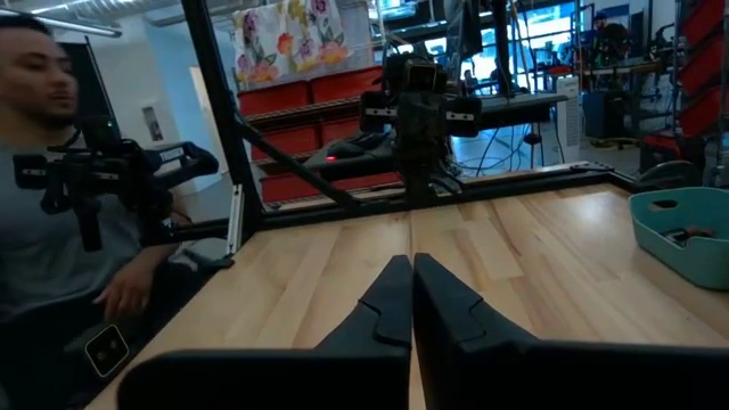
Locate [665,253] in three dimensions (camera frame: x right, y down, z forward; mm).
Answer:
(328, 51, 404)

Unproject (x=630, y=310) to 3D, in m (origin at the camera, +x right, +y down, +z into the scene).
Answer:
(0.255, 0.100, 0.357)

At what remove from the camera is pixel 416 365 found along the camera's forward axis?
1.115 feet

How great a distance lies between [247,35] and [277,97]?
0.424 metres

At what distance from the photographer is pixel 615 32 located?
4.042 m

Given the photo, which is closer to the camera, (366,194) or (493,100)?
(366,194)

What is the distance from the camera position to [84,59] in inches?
95.37

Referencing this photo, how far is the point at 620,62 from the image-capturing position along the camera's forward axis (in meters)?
4.065

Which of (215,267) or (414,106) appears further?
(215,267)

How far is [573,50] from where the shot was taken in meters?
4.212

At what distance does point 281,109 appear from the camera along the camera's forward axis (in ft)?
8.347

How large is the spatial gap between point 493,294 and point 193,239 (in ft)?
2.153

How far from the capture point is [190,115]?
4.590m

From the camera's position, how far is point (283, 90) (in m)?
2.507

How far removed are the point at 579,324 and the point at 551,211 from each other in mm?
306

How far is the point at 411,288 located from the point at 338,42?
2591 millimetres

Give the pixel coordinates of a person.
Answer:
(68, 229)

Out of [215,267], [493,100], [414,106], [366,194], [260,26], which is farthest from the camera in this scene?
[260,26]
